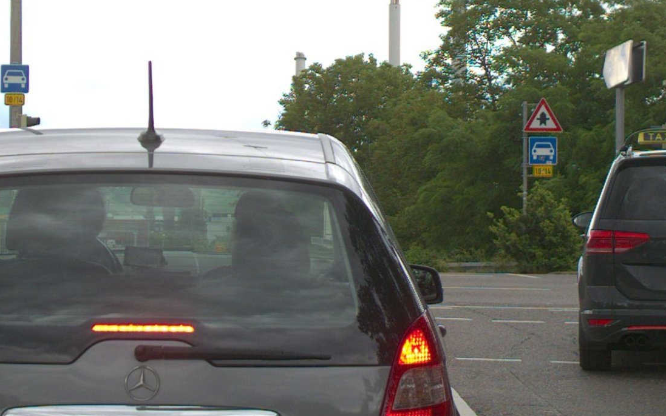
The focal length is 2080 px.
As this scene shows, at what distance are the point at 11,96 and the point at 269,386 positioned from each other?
126 feet

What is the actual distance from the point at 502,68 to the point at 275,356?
71128mm

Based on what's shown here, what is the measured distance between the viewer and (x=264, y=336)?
18.0 feet

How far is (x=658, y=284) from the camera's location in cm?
1410

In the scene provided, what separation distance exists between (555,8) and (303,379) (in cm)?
6931

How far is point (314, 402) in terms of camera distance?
5088mm

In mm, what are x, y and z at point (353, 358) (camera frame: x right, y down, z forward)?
(50, 373, 5219)

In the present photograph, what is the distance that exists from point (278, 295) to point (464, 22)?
226 feet

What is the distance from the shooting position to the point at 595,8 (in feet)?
248

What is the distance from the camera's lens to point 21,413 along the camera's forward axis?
5.06 m

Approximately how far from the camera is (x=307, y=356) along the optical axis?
5244mm

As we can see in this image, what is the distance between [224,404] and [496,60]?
233 feet

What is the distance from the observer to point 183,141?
5722 millimetres

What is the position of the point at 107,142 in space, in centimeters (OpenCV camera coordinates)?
(-62, -18, 572)

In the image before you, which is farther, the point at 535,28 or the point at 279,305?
the point at 535,28

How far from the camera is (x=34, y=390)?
5.04 metres

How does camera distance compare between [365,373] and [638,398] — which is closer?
[365,373]

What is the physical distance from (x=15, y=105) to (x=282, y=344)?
38.3m

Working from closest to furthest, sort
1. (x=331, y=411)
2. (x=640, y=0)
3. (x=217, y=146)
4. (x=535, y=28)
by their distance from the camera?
1. (x=331, y=411)
2. (x=217, y=146)
3. (x=640, y=0)
4. (x=535, y=28)

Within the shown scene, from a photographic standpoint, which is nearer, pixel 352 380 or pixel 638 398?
pixel 352 380

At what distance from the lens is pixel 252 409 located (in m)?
5.05

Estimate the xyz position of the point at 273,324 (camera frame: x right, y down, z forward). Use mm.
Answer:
(-147, 287, 5135)

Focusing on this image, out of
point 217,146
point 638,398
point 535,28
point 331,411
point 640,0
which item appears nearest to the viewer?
point 331,411
